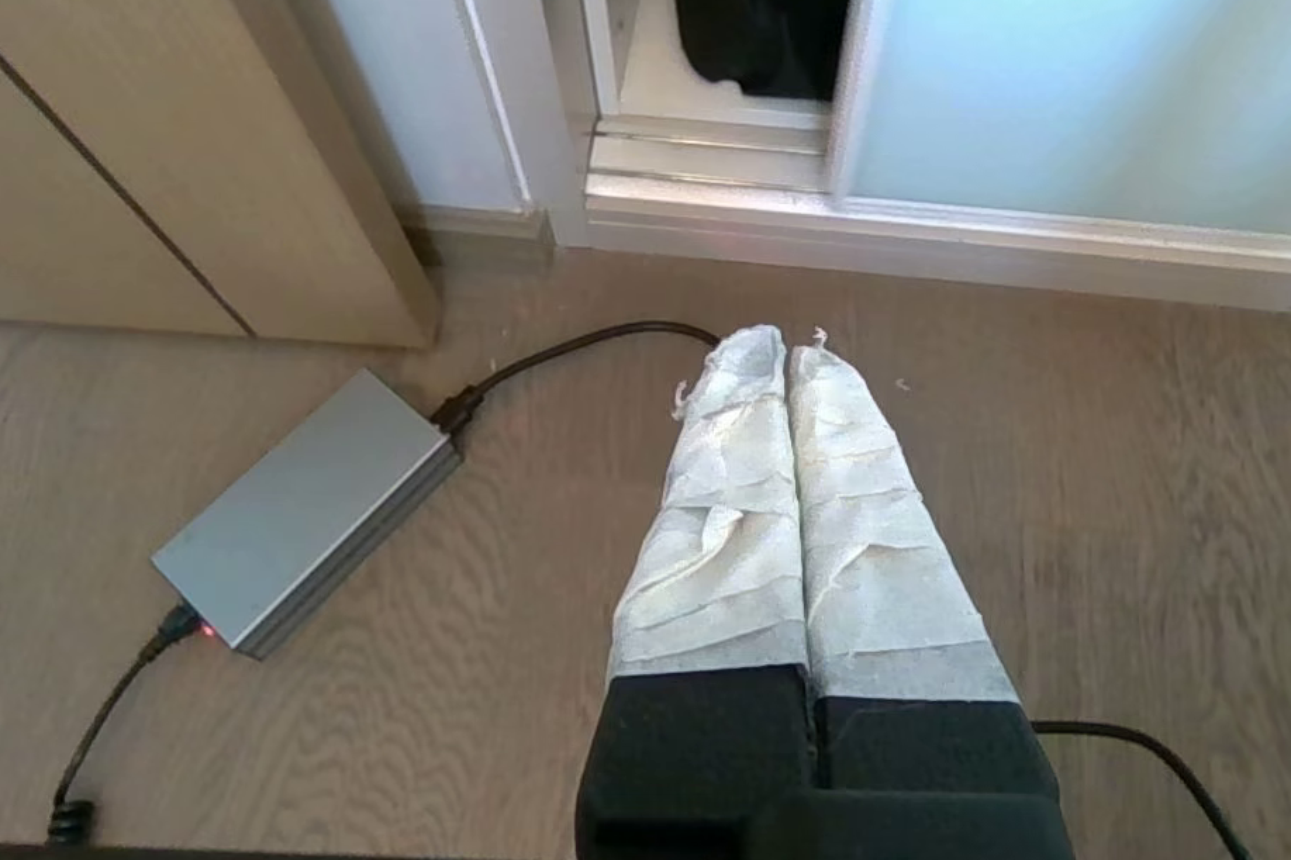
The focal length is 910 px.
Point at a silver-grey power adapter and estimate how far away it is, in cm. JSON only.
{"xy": [272, 546], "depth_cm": 69.1}
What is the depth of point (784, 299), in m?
0.846
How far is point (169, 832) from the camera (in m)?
0.655
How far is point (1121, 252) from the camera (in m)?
0.795
